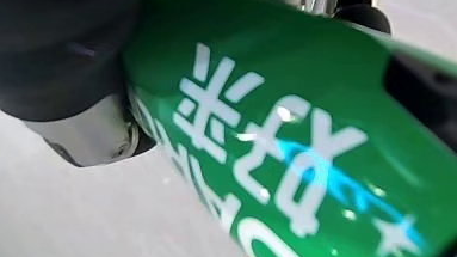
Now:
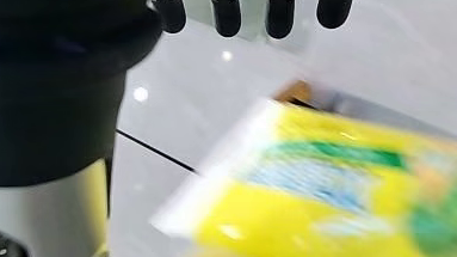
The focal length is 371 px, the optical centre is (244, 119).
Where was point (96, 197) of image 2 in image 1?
moved
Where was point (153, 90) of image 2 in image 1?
hidden
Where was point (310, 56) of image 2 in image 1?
hidden
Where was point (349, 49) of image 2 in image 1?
hidden
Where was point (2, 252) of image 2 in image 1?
moved
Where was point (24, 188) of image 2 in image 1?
on the gripper
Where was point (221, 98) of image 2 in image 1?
hidden
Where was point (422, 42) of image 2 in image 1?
out of view
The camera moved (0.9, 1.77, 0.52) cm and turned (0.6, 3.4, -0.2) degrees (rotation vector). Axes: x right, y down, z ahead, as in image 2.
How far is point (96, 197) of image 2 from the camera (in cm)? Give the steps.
In image 1: it moved, so can't triangulate
Estimated depth ≈ 9.6 cm
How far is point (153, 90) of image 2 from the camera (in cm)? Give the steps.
In image 1: hidden, so can't triangulate
Estimated depth ≈ 61.1 cm
